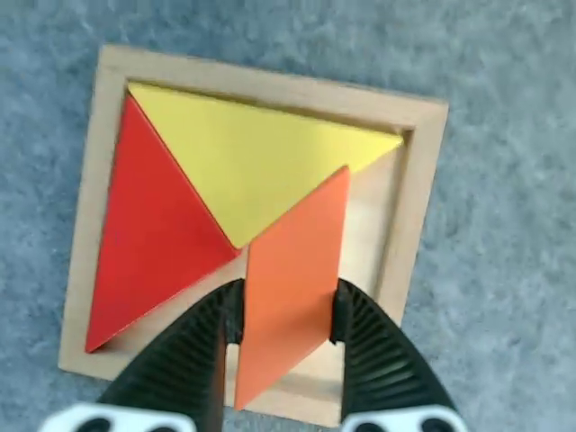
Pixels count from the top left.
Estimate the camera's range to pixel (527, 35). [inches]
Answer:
5.5 inches
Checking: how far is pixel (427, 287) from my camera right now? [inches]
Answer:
5.9 inches
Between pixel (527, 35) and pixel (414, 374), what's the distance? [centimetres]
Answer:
12.3 centimetres
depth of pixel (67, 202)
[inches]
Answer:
6.0 inches
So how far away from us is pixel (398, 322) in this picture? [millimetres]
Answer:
143 millimetres
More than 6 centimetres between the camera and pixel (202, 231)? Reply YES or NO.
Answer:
YES
